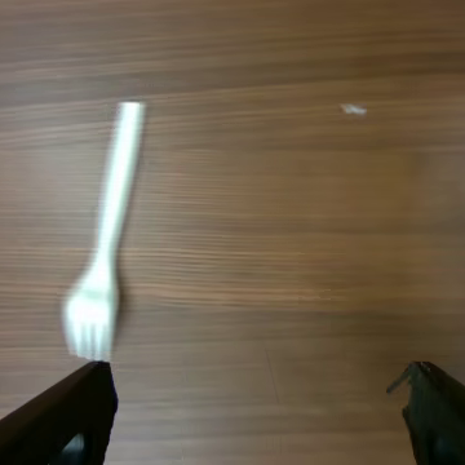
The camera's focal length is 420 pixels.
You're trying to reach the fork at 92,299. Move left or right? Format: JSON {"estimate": "left"}
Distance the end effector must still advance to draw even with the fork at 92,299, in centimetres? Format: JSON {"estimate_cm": 15.3}
